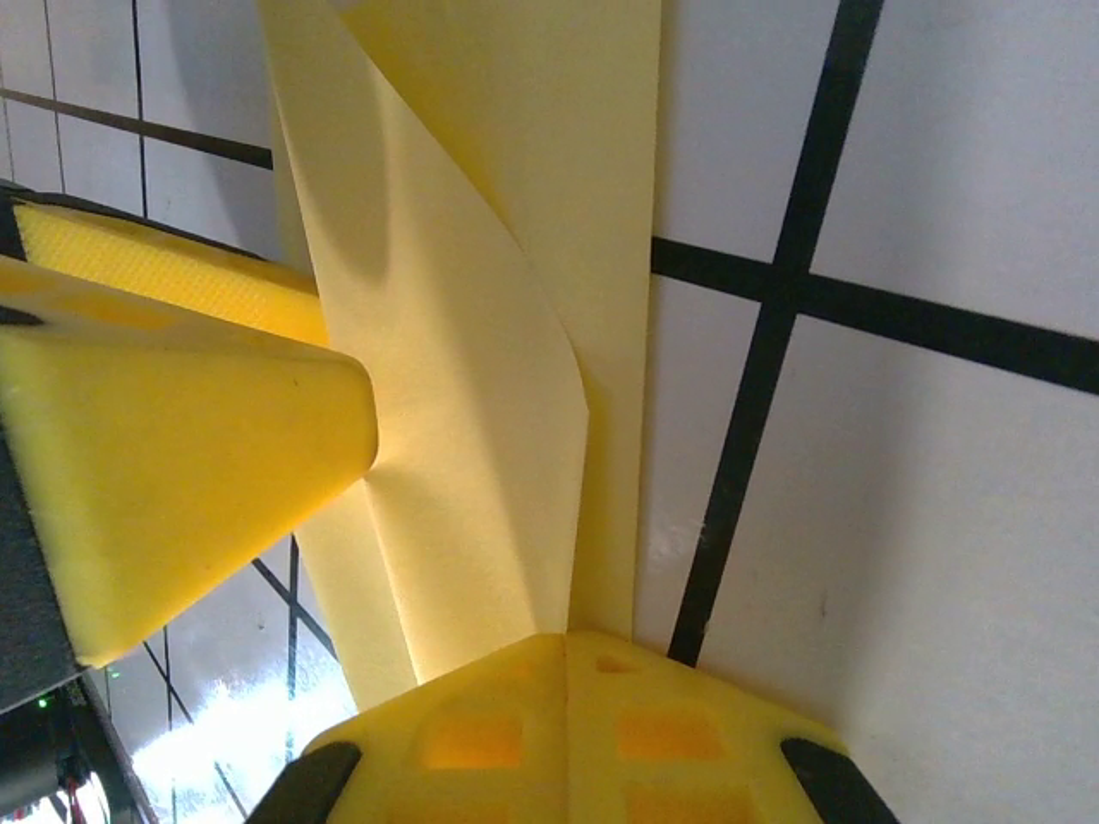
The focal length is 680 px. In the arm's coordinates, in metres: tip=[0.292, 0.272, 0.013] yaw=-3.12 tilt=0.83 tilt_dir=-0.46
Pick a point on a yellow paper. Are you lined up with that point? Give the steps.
Yellow paper: at (433, 299)
Spot straight below the gripper: (581, 660)
Error right in the image ≈ -0.018 m
Error up in the image ≈ 0.051 m
Image right, in the arm's axes = (cos(yaw), sin(yaw)) = (cos(-3.12), sin(-3.12)) = (-1.000, -0.022)
Image up, in the arm's axes = (-sin(yaw), cos(yaw)) = (0.022, -1.000)
Move = error right × image right + error up × image up = -0.018 × (-1.000, -0.022) + 0.051 × (0.022, -1.000) = (0.019, -0.051) m
Target = tip + move = (0.292, 0.272) + (0.019, -0.051) = (0.311, 0.221) m
Length of the move = √(0.019² + (-0.051)²) = 0.054 m
Lined up (within 0.02 m)? 0.054 ≥ 0.02, so no
